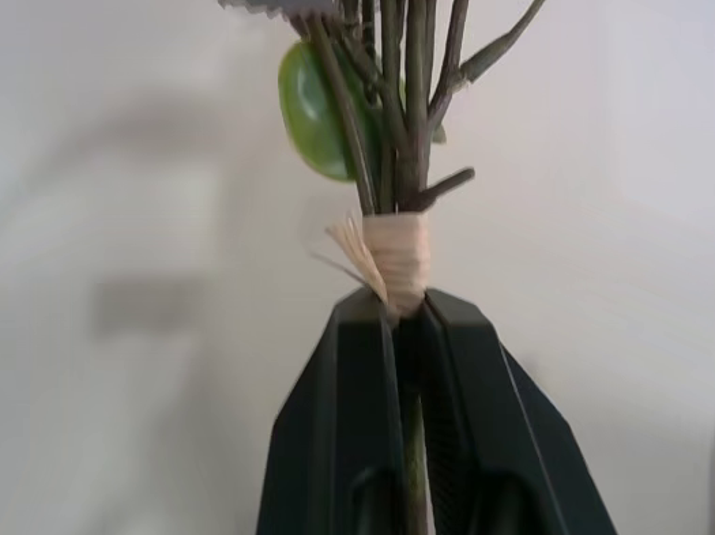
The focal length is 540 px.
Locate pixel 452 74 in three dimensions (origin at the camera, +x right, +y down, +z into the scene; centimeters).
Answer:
(1.8, -3.6, 10.0)

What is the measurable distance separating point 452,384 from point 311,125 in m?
0.06

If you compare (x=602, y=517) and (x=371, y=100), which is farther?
(x=371, y=100)

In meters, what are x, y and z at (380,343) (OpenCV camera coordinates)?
(0.003, 0.010, 0.072)

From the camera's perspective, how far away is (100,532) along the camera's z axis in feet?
0.41

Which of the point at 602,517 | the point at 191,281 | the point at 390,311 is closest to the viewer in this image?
the point at 602,517

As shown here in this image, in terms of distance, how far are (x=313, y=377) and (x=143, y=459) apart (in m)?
0.08

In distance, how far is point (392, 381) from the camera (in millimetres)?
67

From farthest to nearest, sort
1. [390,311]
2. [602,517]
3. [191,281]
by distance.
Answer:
[191,281] → [390,311] → [602,517]

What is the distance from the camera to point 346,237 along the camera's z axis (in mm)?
92

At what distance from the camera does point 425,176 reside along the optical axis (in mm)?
96

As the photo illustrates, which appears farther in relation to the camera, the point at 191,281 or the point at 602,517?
the point at 191,281

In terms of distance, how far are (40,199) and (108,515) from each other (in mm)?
85

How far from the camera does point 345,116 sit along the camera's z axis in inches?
3.85

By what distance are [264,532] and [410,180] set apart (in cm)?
6.1

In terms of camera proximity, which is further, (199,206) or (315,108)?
(199,206)

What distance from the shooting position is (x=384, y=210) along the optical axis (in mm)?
97

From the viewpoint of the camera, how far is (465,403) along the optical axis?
0.07 meters

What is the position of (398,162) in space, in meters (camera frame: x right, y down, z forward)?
(0.007, -0.019, 0.097)

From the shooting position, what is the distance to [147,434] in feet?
0.44

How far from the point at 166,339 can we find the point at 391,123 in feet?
0.28

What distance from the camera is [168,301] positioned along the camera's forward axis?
0.14m

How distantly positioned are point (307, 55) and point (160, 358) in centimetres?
8.6
